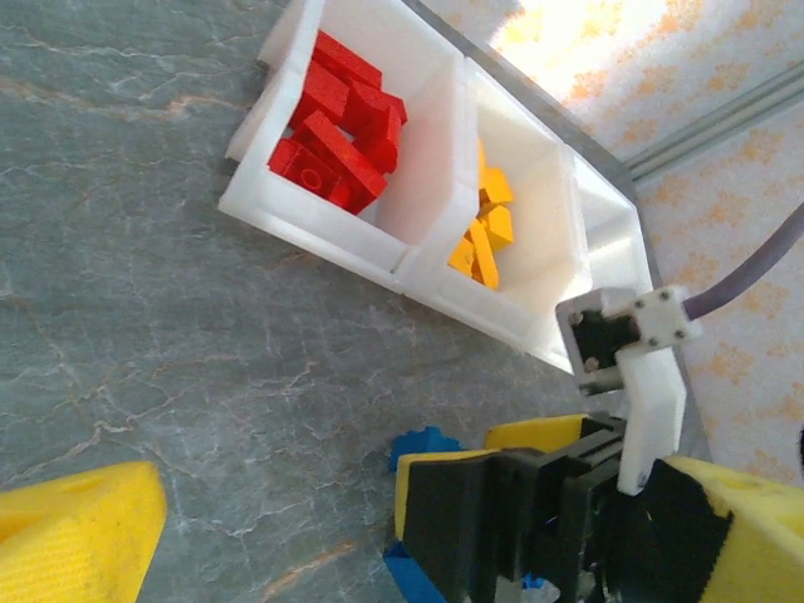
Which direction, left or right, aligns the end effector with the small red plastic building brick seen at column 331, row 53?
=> Left.
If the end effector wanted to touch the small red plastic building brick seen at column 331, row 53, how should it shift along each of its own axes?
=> Left 4.9 cm; up 7.9 cm; forward 29.9 cm.
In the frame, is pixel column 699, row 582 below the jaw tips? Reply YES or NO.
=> YES.
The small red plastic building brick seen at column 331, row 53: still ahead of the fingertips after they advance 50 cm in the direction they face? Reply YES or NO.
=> NO.
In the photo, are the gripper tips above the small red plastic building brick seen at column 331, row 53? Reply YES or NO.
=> NO.
